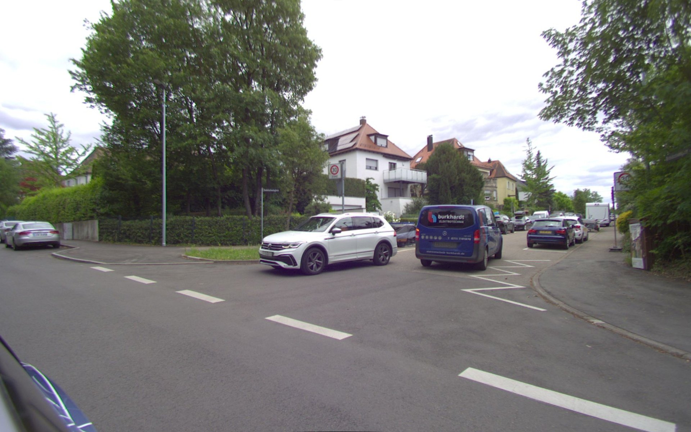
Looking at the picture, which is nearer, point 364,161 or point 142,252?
point 142,252

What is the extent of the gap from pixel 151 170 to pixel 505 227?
18.0 metres

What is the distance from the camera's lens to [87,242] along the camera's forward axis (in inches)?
856

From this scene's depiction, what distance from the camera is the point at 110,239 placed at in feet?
66.5

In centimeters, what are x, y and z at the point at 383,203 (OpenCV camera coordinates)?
(485, -125, 4062)

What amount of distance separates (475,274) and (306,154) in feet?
25.2

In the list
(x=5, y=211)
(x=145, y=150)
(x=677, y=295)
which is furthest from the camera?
(x=5, y=211)

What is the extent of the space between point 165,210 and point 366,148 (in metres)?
23.5

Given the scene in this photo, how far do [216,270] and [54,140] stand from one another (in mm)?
48232

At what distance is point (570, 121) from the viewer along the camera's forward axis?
9290 mm

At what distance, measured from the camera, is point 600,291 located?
7066 mm

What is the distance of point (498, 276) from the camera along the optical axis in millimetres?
9239

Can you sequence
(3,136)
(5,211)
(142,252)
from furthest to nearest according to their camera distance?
(3,136), (5,211), (142,252)

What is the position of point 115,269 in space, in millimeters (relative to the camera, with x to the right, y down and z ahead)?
(-6802, 1617, 10867)

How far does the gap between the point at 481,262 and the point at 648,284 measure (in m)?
3.37

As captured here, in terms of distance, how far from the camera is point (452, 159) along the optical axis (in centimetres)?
4216

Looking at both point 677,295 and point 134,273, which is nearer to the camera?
point 677,295

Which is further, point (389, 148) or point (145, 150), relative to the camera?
point (389, 148)

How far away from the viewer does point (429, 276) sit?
30.6 ft

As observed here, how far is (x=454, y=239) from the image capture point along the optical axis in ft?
30.8

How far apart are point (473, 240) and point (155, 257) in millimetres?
11385

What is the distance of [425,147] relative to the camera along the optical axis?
60.1 metres

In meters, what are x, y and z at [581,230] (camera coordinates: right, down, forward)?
(12.85, 0.83, 19.08)
